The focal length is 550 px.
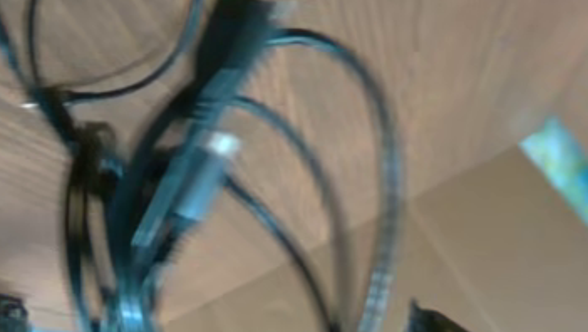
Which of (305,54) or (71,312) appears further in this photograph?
(71,312)

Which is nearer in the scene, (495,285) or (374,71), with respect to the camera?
(374,71)

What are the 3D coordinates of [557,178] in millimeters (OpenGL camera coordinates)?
(431, -19, -963)

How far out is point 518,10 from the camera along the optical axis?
0.55m

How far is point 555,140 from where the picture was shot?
3.186ft

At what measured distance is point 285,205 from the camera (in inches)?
27.44

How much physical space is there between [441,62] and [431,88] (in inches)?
1.85

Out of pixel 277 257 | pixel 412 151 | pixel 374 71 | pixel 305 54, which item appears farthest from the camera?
pixel 277 257

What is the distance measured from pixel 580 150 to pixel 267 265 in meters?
0.53

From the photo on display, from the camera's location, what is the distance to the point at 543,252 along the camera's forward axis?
92.9cm

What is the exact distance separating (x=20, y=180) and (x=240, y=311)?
62.0 centimetres

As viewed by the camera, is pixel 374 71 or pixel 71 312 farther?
pixel 71 312

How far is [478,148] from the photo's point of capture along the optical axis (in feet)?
2.93

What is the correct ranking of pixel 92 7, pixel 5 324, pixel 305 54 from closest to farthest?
pixel 5 324 → pixel 92 7 → pixel 305 54

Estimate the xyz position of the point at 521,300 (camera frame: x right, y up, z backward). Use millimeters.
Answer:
(350, -209, -907)

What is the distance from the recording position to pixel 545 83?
30.28 inches

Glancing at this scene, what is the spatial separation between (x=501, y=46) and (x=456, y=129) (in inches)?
7.19

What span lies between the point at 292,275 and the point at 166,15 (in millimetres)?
702

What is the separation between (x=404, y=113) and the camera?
0.63 meters

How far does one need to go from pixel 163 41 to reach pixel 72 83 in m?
0.06

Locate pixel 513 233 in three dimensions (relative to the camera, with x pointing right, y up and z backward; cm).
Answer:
(35.4, -10.9, -94.5)

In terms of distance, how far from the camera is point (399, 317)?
917mm

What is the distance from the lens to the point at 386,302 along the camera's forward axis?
928 millimetres
